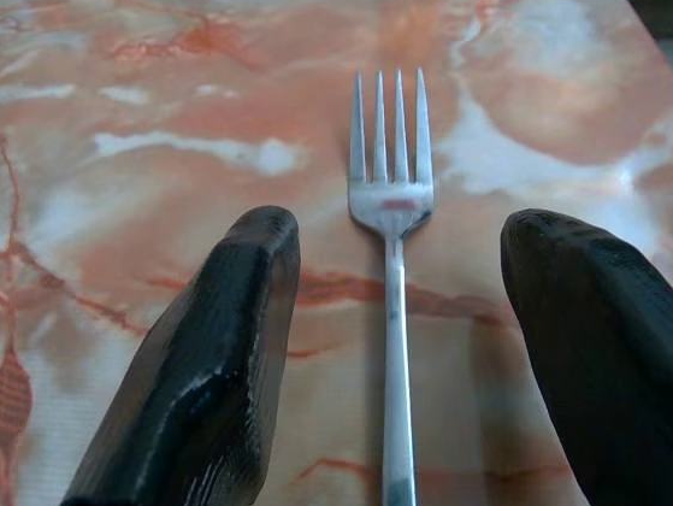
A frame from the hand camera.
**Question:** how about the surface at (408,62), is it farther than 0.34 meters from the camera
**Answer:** no

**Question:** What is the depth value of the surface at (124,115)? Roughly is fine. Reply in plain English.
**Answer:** Along the camera's viewing axis, the surface at (124,115) is 0.18 meters out.

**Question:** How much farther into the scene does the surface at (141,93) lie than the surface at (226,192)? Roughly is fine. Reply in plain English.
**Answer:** The surface at (141,93) is more remote from the camera than the surface at (226,192) by 0.04 meters.

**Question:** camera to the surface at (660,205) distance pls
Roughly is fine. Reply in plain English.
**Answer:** The distance between the camera and the surface at (660,205) comes out to 0.13 meters.

